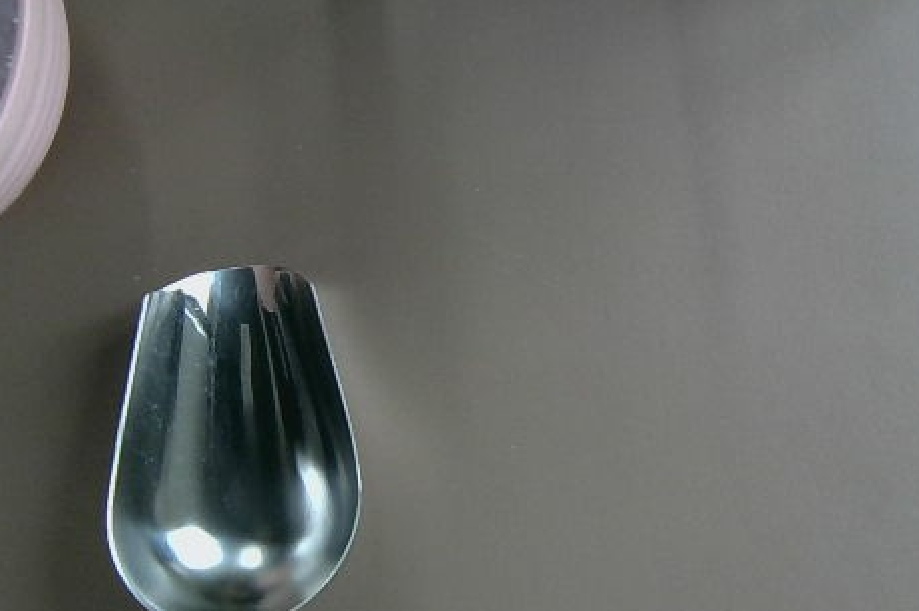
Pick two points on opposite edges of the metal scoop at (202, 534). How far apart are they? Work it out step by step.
True size ≈ 9.0 cm
Opposite edges: (106, 521), (343, 555)
Size in pixels = √((343 − 106)² + (555 − 521)²) = 239 px
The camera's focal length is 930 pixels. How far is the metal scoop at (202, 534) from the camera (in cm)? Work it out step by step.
Depth = focal length × true size / size in pixels = 930 × 9.0 / 239 = 35.0 cm
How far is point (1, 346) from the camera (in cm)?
39.2
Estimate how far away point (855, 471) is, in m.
0.407
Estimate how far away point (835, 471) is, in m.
0.406
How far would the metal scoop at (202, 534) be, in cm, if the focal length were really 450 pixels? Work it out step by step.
Depth = focal length × true size / size in pixels = 450 × 9.0 / 239 = 16.9 cm
